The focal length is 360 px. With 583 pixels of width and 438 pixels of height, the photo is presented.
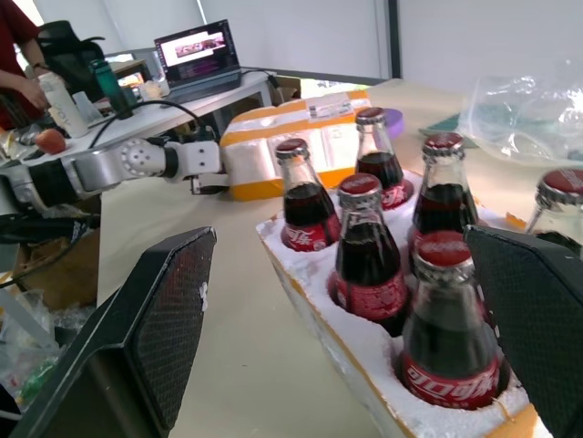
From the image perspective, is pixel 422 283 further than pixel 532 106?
No

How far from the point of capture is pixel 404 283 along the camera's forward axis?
246 mm

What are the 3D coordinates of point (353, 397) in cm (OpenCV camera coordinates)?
(5.4, 14.4, 28.8)

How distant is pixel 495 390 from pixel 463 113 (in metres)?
0.477

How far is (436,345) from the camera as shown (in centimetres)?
16.7

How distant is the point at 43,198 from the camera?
0.438 metres

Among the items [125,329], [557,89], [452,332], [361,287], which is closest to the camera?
[125,329]

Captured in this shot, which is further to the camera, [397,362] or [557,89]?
[557,89]

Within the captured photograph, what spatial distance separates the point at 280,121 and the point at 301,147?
0.288m

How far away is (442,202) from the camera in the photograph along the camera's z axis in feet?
0.824

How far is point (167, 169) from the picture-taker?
525 millimetres

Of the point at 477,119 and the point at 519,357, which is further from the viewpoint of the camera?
the point at 477,119

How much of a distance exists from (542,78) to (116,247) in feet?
2.222

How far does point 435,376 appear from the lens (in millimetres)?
171

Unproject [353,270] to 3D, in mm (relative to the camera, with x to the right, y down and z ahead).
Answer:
(43, 34, 231)

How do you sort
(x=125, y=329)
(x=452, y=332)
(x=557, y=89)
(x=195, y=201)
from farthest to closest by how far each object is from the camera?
(x=195, y=201)
(x=557, y=89)
(x=452, y=332)
(x=125, y=329)

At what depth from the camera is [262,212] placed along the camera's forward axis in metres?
0.563

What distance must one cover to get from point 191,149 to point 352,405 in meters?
0.403

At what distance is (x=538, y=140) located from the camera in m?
0.458

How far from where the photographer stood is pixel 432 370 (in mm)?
171

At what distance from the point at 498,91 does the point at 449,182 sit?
0.379m

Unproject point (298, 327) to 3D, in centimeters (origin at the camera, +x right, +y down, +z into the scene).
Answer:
(1.1, 10.9, 36.0)
